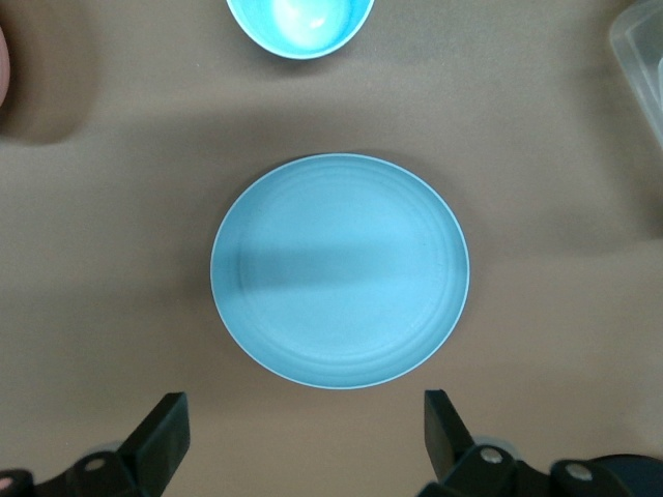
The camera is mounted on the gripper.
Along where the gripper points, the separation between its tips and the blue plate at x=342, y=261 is 165 mm.
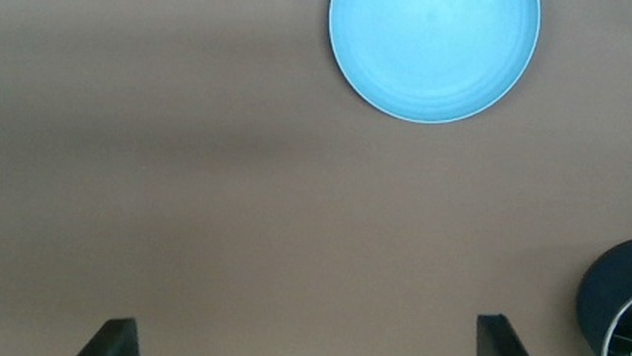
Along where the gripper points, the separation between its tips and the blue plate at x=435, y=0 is 408 mm.
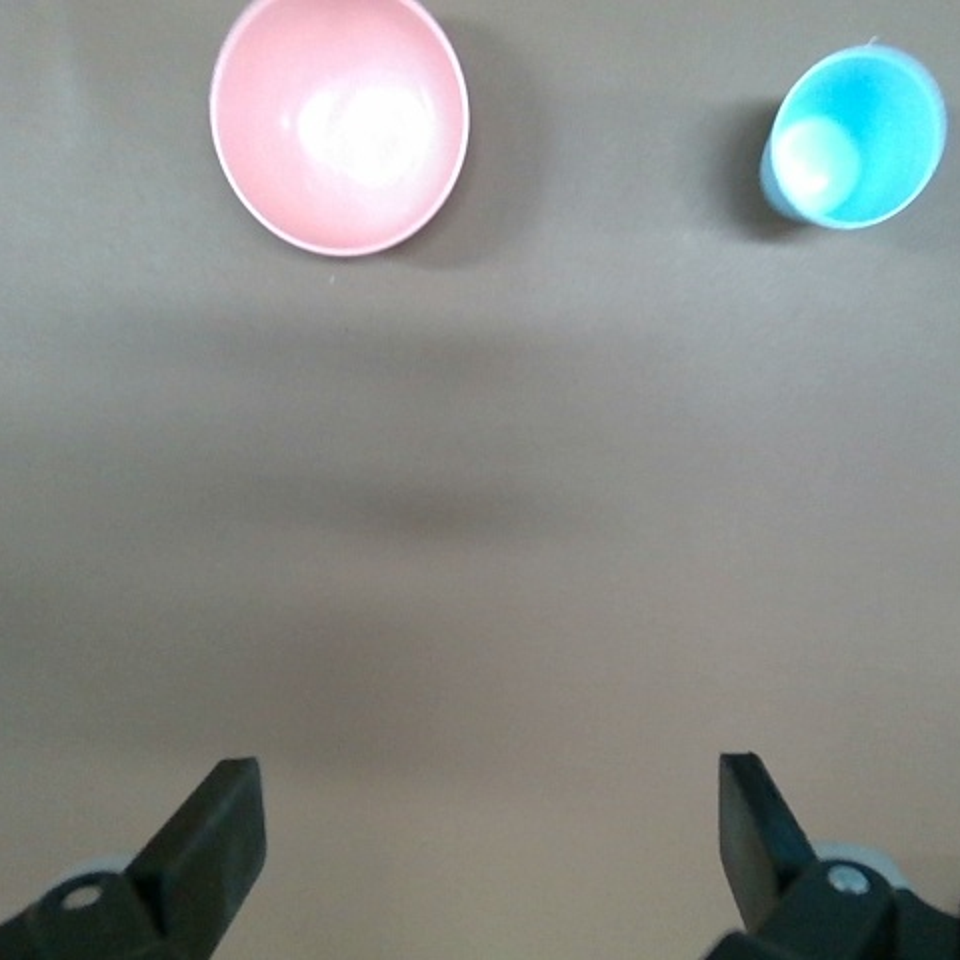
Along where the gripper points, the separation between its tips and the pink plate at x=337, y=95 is 299 mm.
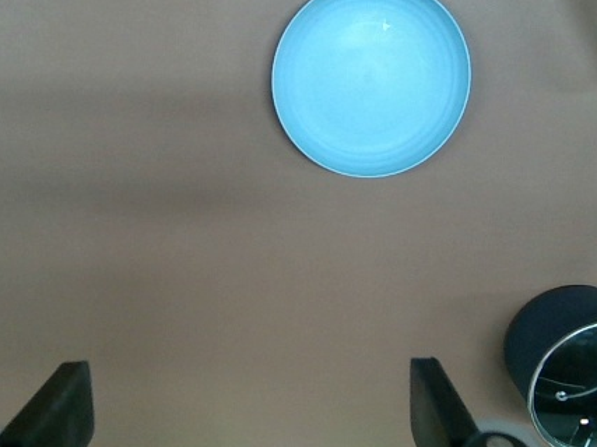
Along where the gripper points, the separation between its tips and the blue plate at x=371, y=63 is 409 mm.
